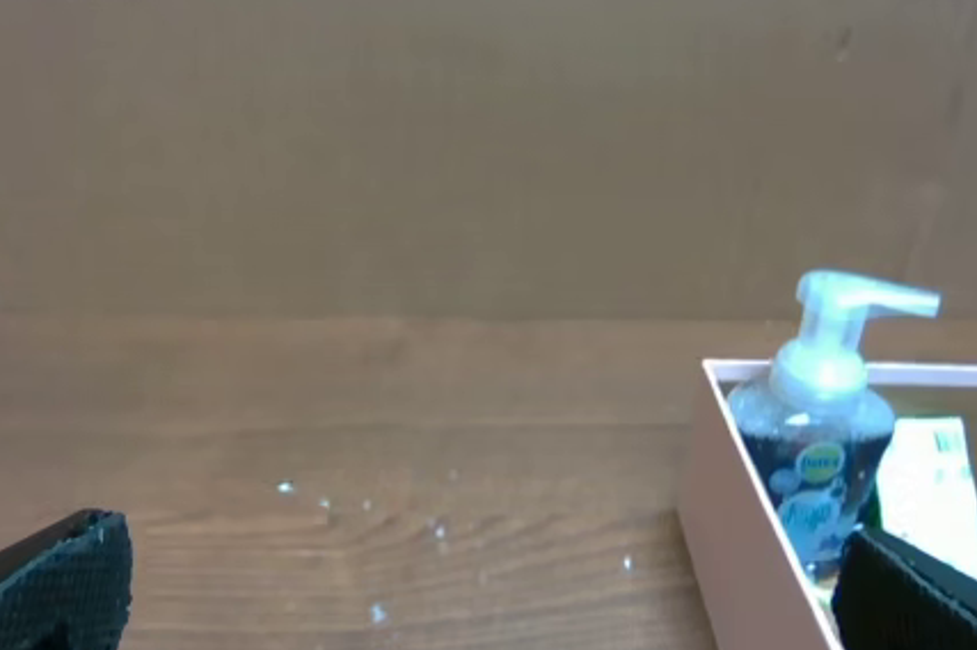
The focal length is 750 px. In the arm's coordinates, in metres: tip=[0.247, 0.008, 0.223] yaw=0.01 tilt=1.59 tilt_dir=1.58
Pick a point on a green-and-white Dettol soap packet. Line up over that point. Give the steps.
Green-and-white Dettol soap packet: at (925, 477)
Going straight down, the gripper lands: below the image
Gap right in the image ≈ 0.236 m
Gap up in the image ≈ 0.233 m
Image right, in the arm's axes = (cos(yaw), sin(yaw)) = (cos(0.01), sin(0.01)) = (1.000, 0.010)
Image up, in the arm's axes = (-sin(yaw), cos(yaw)) = (-0.010, 1.000)
Move = gap right * image right + gap up * image up = 0.236 * (1.000, 0.010) + 0.233 * (-0.010, 1.000) = (0.234, 0.235) m
Target = tip + move = (0.247, 0.008) + (0.234, 0.235) = (0.481, 0.243) m
Distance to move = sqrt(0.234^2 + 0.235^2) = 0.332 m
Lined up before the move (within 0.02 m)? 0.332 >= 0.02, so no
